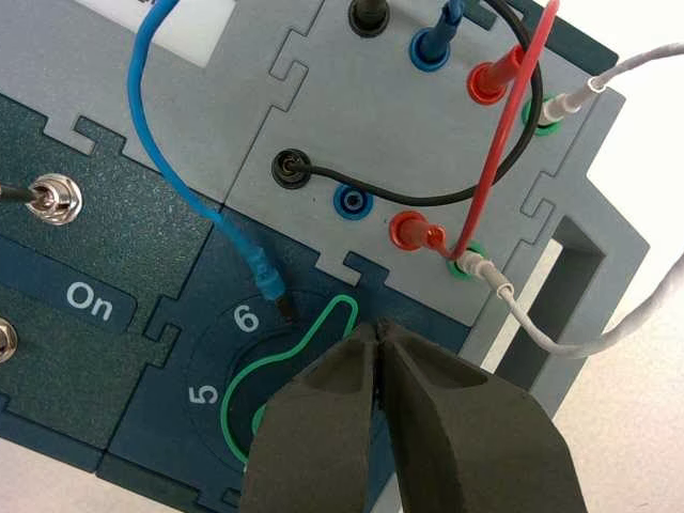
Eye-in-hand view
**What is the depth value of the point at (x=205, y=119)?
Options: 14.9 cm | 37.3 cm | 58.8 cm | 23.6 cm**
14.9 cm

**Between the point at (x=18, y=455) and the point at (x=84, y=346), how far is it?
Options: 15.1 cm | 31.9 cm**
15.1 cm

**Measure how far the point at (x=205, y=119) and the point at (x=119, y=347) are from each other.
Options: 4.4 cm | 15.8 cm | 29.8 cm | 8.4 cm**
8.4 cm

**In this picture, how far from the camera is the point at (x=119, y=347)?
Options: 23.9 cm | 15.7 cm | 10.3 cm**
15.7 cm

